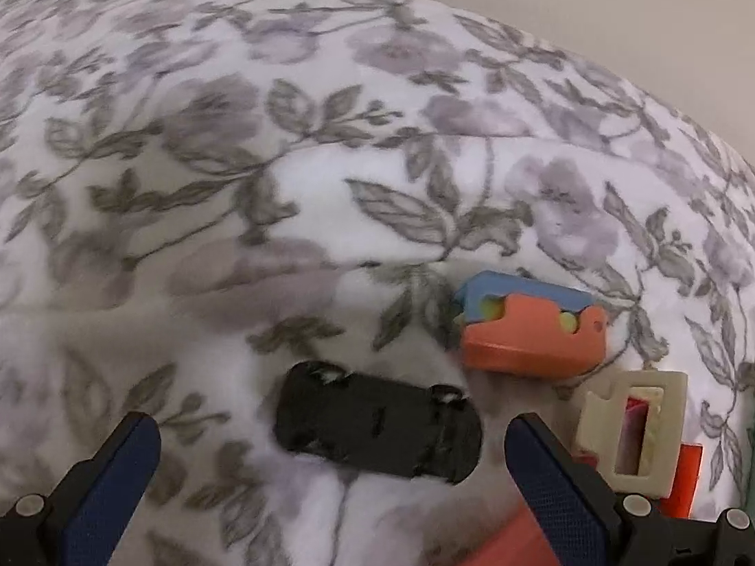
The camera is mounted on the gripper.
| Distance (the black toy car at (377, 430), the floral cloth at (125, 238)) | 0.15 meters |
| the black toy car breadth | 0.03 meters |
